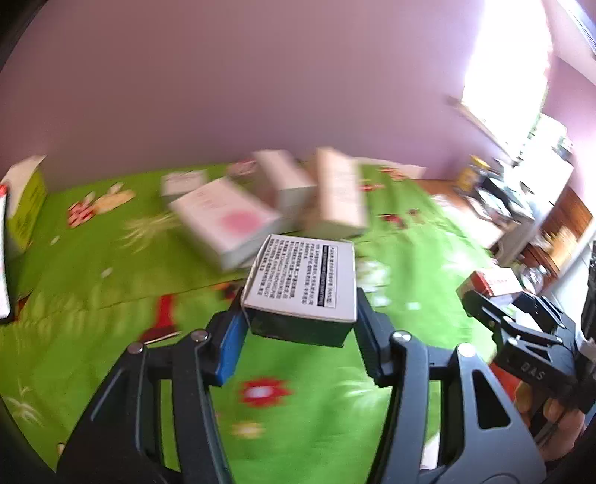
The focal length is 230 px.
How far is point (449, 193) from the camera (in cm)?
63.4
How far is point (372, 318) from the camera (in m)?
0.09
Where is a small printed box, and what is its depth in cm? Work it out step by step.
Location: (298, 295)
Endpoints: (245, 284), (355, 296)
Size in the image = √((355 - 245)² + (296 - 284)²) = 111 px
Real size ≈ 4.9 cm
Depth = focal length · real size / size in the image = 230 · 4.9 / 111 = 10.2 cm
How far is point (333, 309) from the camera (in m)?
0.09
